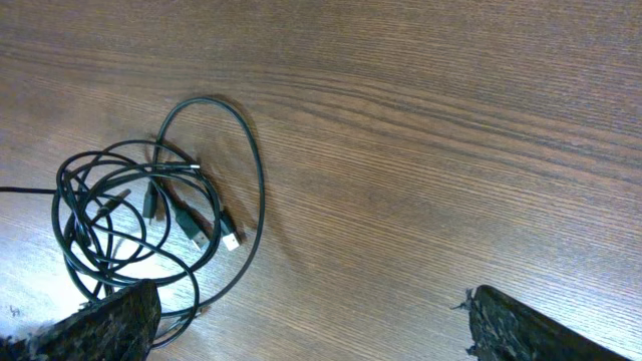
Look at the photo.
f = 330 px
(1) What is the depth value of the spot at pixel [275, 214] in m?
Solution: About 0.276 m.
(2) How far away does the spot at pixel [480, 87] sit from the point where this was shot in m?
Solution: I'd estimate 0.227 m.
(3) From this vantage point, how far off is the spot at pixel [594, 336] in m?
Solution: Roughly 0.215 m from the viewpoint.
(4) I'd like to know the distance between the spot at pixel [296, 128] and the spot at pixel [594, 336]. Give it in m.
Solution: It's about 0.254 m.
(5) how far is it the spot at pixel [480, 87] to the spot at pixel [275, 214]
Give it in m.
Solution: approx 0.184 m
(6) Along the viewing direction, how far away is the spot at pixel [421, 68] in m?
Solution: That's 0.237 m.
